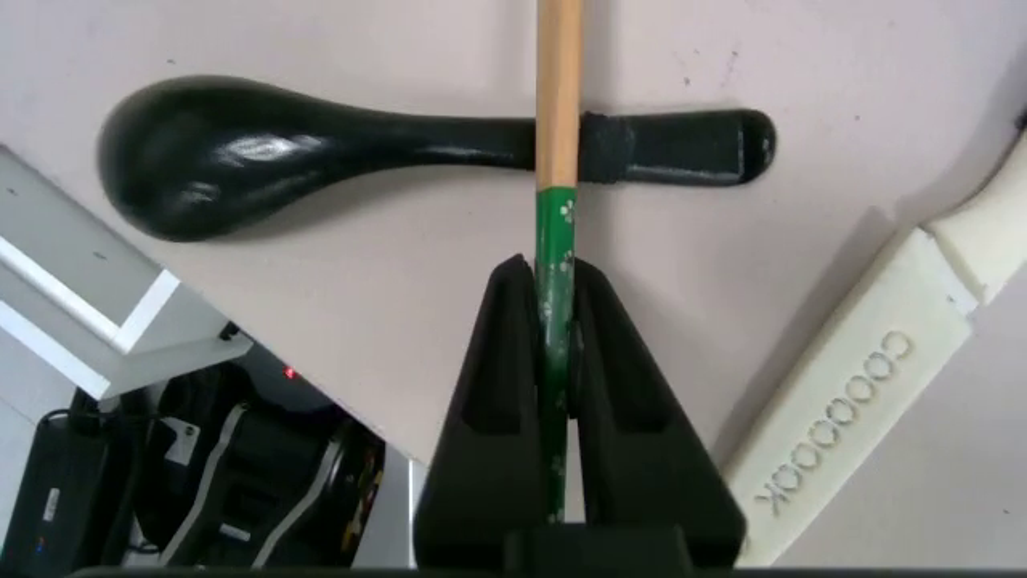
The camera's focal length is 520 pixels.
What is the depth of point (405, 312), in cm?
14.2
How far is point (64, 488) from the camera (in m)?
0.659
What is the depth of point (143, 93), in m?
0.123
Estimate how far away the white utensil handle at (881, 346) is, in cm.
13.0
